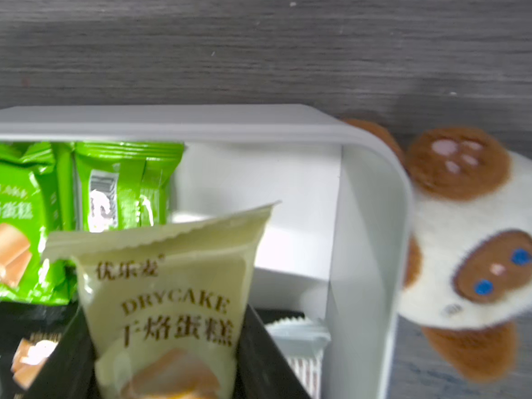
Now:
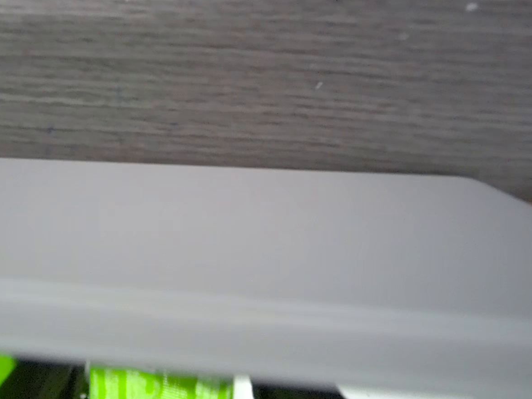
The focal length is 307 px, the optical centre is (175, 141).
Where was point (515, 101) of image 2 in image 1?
[327, 57]
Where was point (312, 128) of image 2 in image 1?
[212, 80]
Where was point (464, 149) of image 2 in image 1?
[303, 88]
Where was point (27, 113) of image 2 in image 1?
[49, 79]
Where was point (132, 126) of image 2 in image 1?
[109, 84]
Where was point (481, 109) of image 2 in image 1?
[308, 63]
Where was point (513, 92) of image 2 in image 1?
[325, 52]
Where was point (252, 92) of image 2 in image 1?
[176, 60]
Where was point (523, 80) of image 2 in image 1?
[329, 44]
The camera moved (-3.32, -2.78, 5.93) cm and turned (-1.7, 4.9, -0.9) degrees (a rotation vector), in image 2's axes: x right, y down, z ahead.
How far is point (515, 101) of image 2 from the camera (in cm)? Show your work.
Match in image 1: (327, 57)
Lens distortion: small, but non-square pixels can throw off triangulation
Depth ~ 8.0 cm
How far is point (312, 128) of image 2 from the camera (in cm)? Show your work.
Match in image 1: (212, 80)
Lens distortion: small
Corrected for the turn = (212, 80) rotated by (1.7, -4.9, 0.9) degrees = (187, 71)
Parallax in x = 187 - 312 = -125 px
Pixels from centre = 187 - 175 = 12 px
Depth = (focal length * move right - pixels from centre * move ahead) / parallax = (307 * (-3.32) - 12 * 5.93) / (-125) = (-1019.24 - 71.16) / (-125) = -1090.4 / (-125) = 8.7 cm
